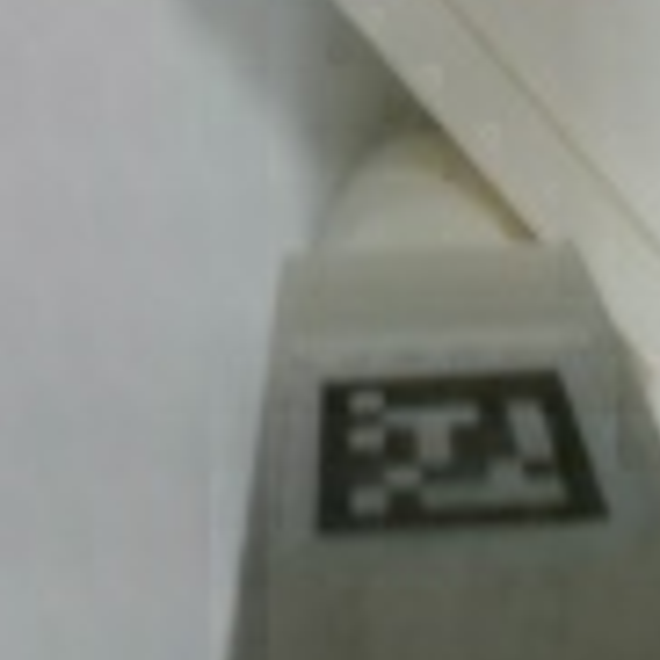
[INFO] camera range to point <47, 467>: 160mm
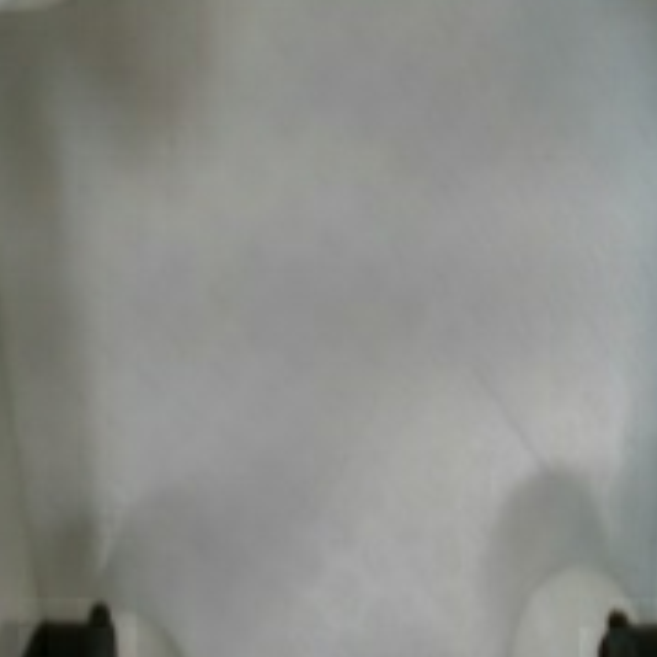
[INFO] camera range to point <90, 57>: 124mm
